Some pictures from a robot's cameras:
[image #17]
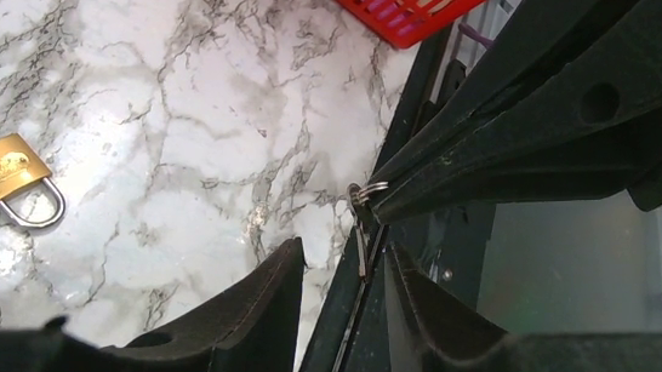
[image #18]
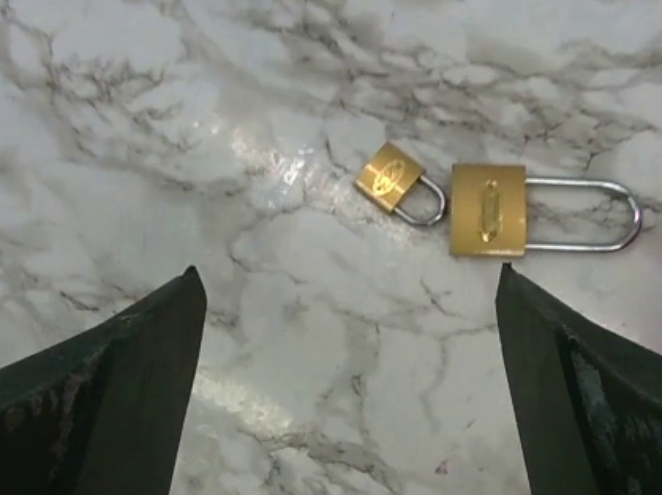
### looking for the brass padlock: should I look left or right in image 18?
Right.

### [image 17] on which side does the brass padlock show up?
Left.

